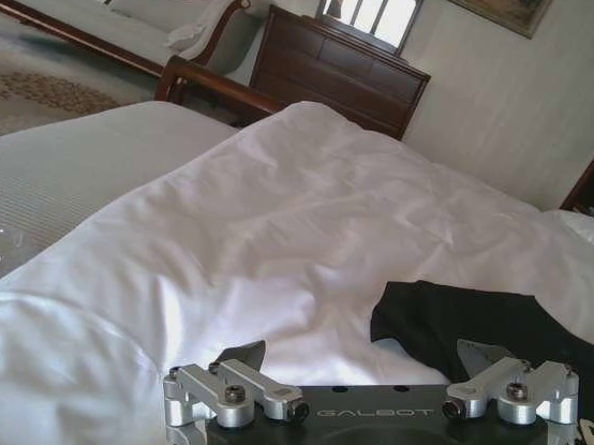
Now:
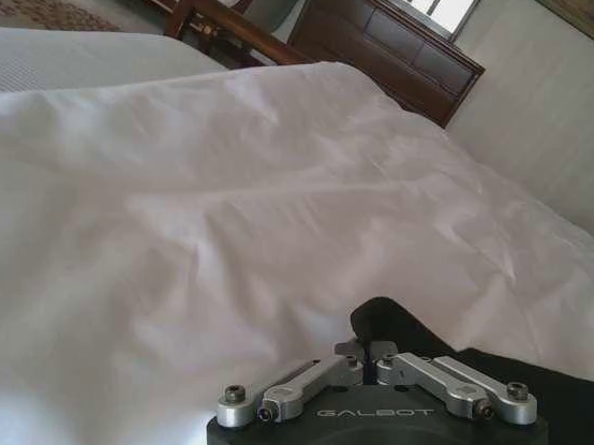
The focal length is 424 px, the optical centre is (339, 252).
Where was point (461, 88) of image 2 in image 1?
[413, 95]
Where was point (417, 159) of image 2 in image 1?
[377, 171]
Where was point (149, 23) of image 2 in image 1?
[122, 80]
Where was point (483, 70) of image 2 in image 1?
[429, 77]
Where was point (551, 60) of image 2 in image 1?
[488, 58]
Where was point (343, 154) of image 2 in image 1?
[323, 179]
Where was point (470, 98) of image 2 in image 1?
[422, 101]
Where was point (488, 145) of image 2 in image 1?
[446, 141]
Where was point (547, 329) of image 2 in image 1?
[474, 272]
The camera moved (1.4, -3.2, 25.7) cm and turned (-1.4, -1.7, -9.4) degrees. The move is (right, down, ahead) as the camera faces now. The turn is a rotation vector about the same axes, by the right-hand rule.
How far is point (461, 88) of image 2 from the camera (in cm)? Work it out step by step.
Same point in image 1: (413, 95)
Lens distortion: small
Corrected for the turn = (413, 95) rotated by (1.4, 1.7, 9.4) degrees = (453, 98)
Disparity in y = 98 - 88 = 10 px
Pixels from centre = 98 - 252 = -154 px
Depth = (focal length × move down - pixels from centre × move ahead) / disparity = (424 × (-3.2) - (-154) × 25.7) / 10 = (-1356.8 - (-3957.8)) / 10 = 2601 / 10 = 260.1 cm
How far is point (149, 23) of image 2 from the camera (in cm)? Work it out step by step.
Same point in image 1: (122, 80)
Lens distortion: small
Corrected for the turn = (122, 80) rotated by (1.4, 1.7, 9.4) degrees = (167, 38)
Disparity in x = 167 - 149 = 18 px
Pixels from centre = 167 - 339 = -172 px
Depth = (focal length × move right - pixels from centre × move ahead) / disparity = (424 × 1.4 - (-172) × 25.7) / 18 = (593.6 - (-4420.4)) / 18 = 5014 / 18 = 278.6 cm
